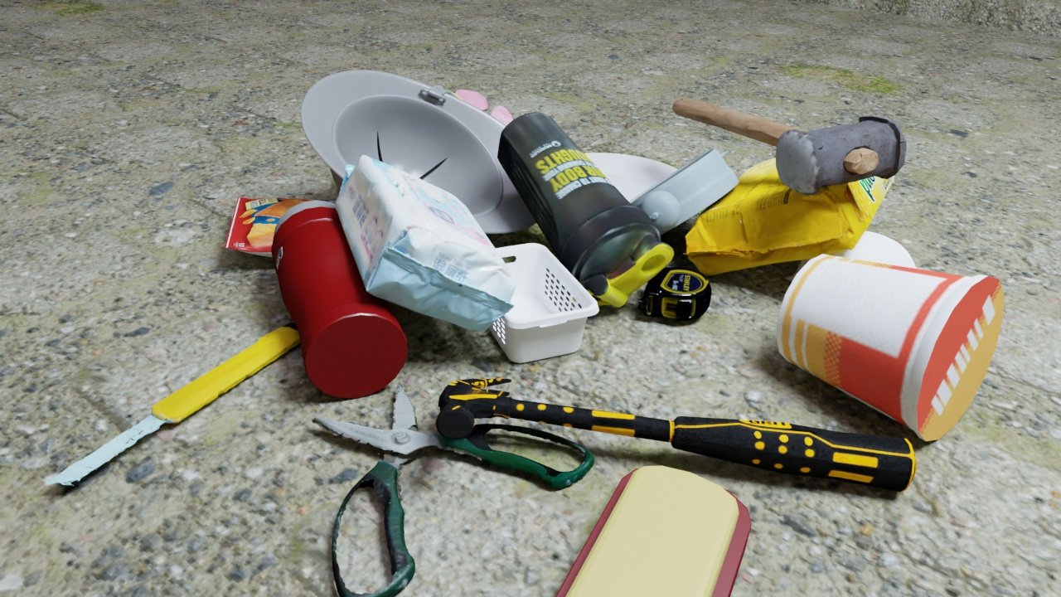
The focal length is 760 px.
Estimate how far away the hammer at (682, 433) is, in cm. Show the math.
Edges: (437, 402), (915, 460)
Physical size across the line of sight ≈ 33.0 cm
Size in pixels = √((915 − 437)² + (460 − 402)²) = 482 px
Distance from the camera = focal length × physical size ÷ size in pixels = 760 × 33.0 ÷ 482 = 52.0 cm
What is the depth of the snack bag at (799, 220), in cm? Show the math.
Edges: (693, 224), (887, 192)
Physical size across the line of sight ≈ 20.3 cm
Size in pixels = √((887 − 693)² + (224 − 192)²) = 197 px
Distance from the camera = focal length × physical size ÷ size in pixels = 760 × 20.3 ÷ 197 = 78.3 cm
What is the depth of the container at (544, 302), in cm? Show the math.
Edges: (536, 242), (536, 360)
Physical size across the line of sight ≈ 10.2 cm
Size in pixels = 360 − 242 = 118 px
Distance from the camera = focal length × physical size ÷ size in pixels = 760 × 10.2 ÷ 118 = 65.7 cm
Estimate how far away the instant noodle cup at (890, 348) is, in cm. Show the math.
Edges: (798, 272), (986, 374)
Physical size across the line of sight ≈ 16.4 cm
Size in pixels = √((986 − 798)² + (374 − 272)²) = 214 px
Distance from the camera = focal length × physical size ÷ size in pixels = 760 × 16.4 ÷ 214 = 58.2 cm
